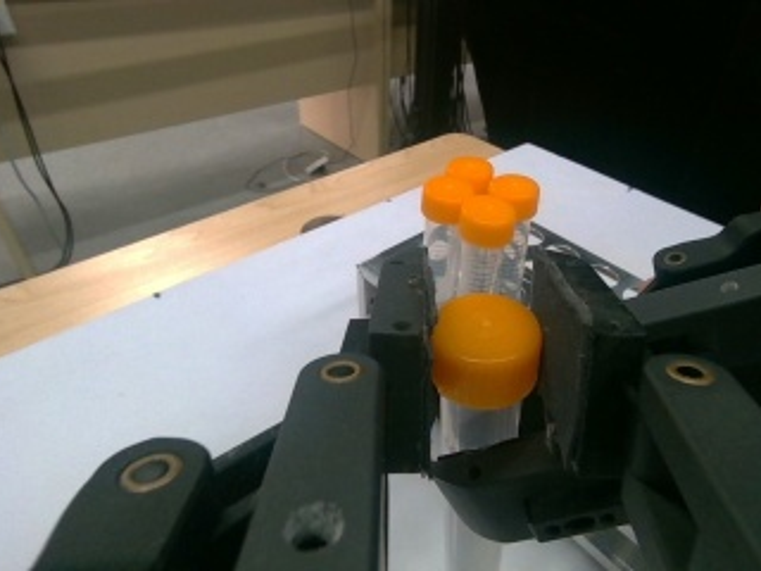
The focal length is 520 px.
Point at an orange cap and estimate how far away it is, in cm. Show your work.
Location: (486, 336)
Edge pixels: (486, 293), (486, 408)
Span in the image = 408 − 293 = 115 px
Real span ≈ 2.0 cm
Depth = focal length × real span / span in the image = 520 × 2.0 / 115 = 9.0 cm
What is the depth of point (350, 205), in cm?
48.3
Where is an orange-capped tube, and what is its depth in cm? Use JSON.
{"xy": [472, 170], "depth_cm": 21.8}
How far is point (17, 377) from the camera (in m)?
0.281
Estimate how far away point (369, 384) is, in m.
0.066
